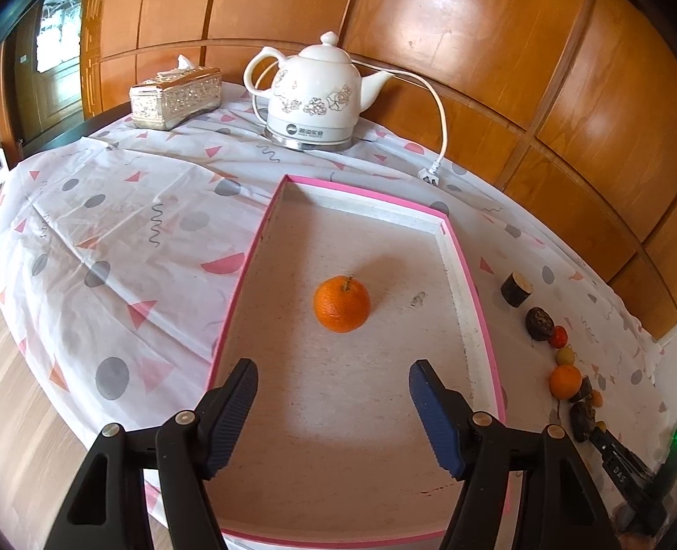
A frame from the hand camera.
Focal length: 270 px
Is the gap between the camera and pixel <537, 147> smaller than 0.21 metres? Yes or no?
no

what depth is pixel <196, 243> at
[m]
about 0.224 metres

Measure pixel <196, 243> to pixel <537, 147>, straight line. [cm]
about 55.2 centimetres

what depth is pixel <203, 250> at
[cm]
about 22.0 centimetres

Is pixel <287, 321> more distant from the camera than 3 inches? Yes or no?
yes

